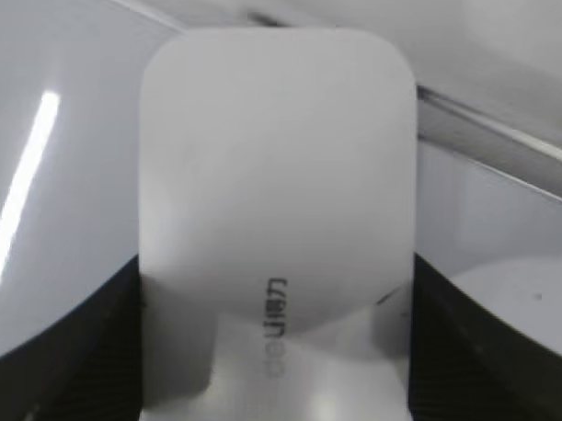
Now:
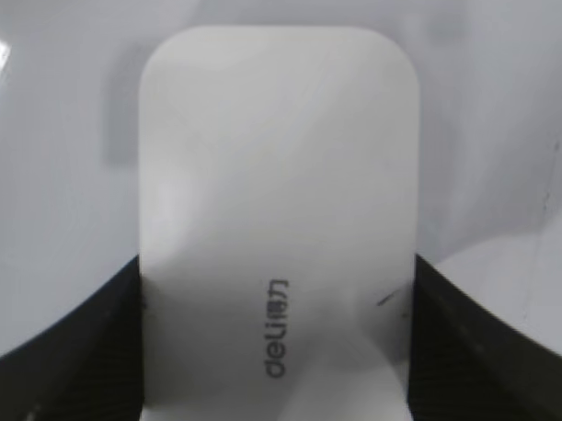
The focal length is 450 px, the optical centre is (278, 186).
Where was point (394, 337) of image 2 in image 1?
moved
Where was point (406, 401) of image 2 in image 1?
moved
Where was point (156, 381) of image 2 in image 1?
moved
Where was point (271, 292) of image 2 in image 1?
moved
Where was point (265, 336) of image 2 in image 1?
moved
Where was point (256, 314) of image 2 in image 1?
moved
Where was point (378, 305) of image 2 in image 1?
moved
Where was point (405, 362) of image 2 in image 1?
moved
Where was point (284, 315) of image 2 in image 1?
moved
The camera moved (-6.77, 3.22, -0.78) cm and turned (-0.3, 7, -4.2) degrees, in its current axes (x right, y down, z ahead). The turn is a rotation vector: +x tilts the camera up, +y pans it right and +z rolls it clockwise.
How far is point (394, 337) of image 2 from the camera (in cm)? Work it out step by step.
Same point in image 1: it moved, so can't triangulate
Depth ≈ 10.0 cm
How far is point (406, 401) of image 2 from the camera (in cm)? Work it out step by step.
Same point in image 1: it moved, so can't triangulate
Depth ≈ 10.2 cm
